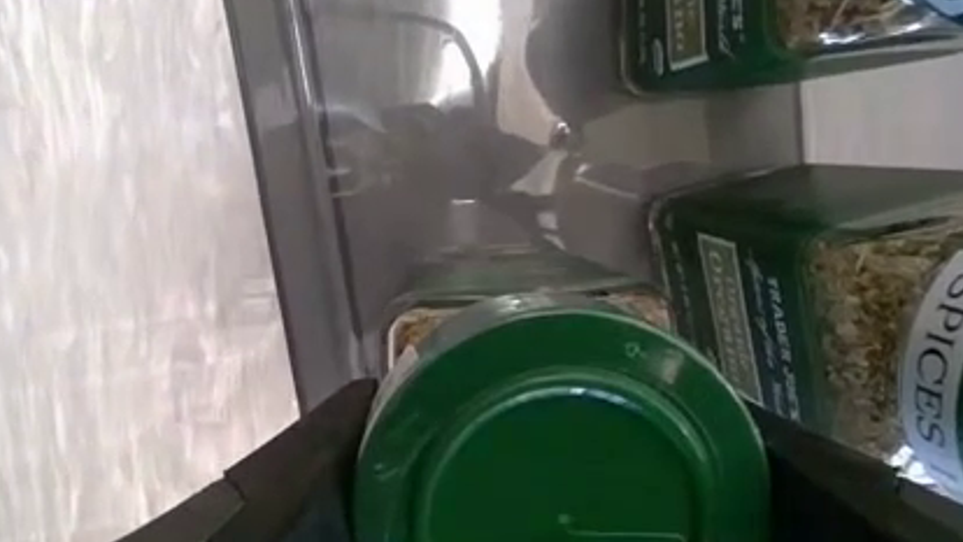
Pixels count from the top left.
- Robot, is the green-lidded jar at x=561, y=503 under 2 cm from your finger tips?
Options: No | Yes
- No
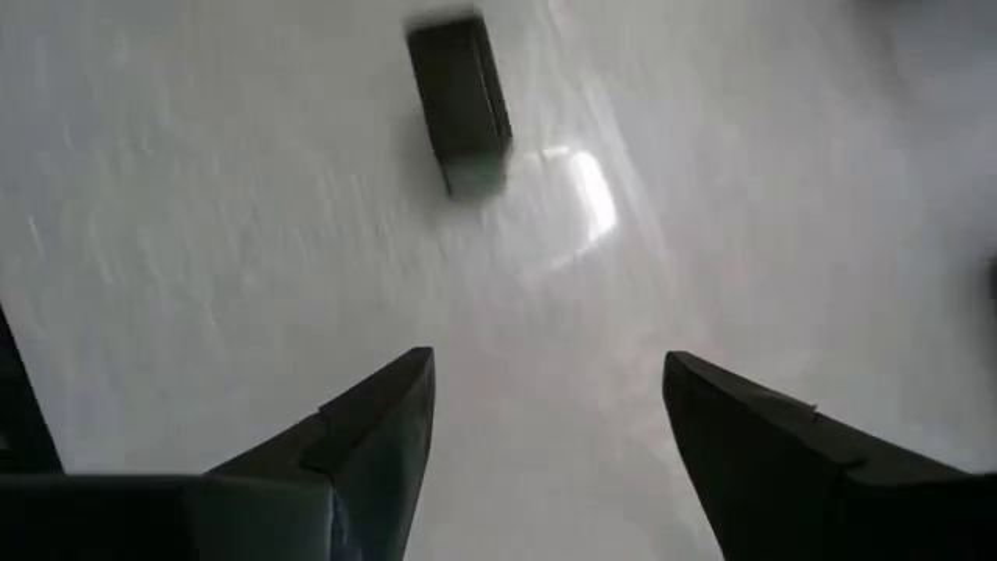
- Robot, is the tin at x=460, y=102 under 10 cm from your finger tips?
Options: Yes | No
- No
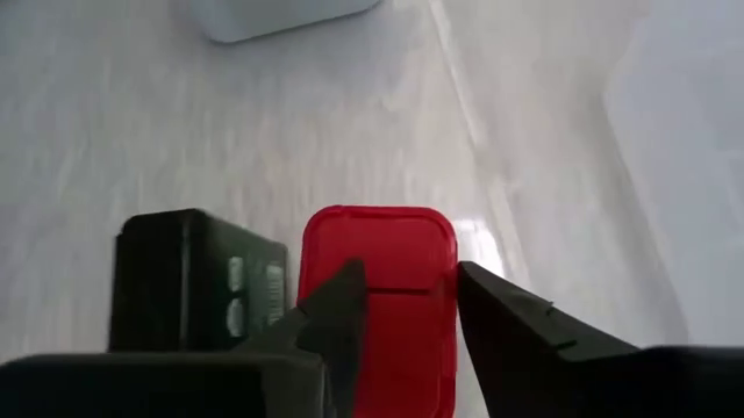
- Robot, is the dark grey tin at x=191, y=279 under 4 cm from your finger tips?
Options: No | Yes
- No
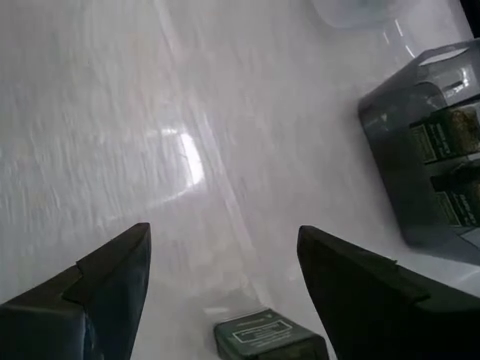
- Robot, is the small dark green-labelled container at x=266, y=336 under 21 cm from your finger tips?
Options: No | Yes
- Yes
